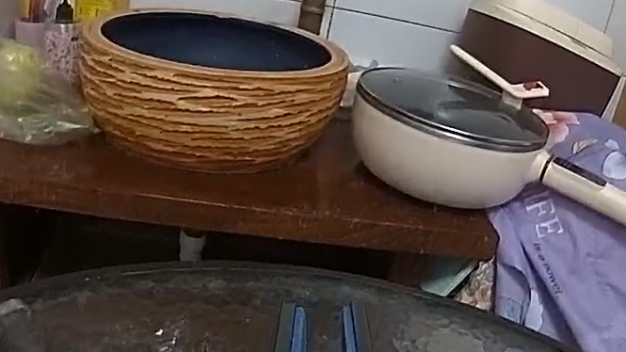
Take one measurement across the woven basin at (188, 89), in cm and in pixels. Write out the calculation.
Real size ≈ 34.2 cm
Edges: (81, 75), (336, 109)
Size in pixels = √((336 − 81)² + (109 − 75)²) = 257 px
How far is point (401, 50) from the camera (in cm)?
111.5
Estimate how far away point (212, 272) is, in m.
0.552
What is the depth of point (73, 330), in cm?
43.3
